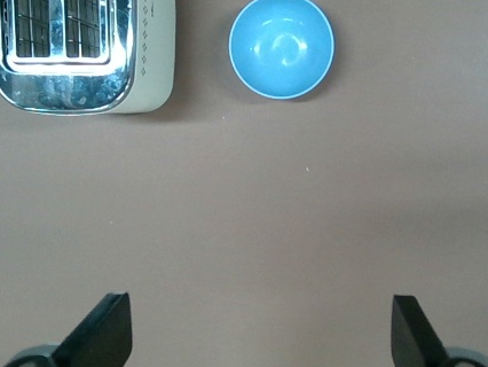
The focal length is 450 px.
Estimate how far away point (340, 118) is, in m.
0.625
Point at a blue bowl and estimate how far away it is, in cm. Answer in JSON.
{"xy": [281, 37], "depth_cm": 60.2}
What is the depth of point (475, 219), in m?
0.635
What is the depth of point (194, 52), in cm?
62.1
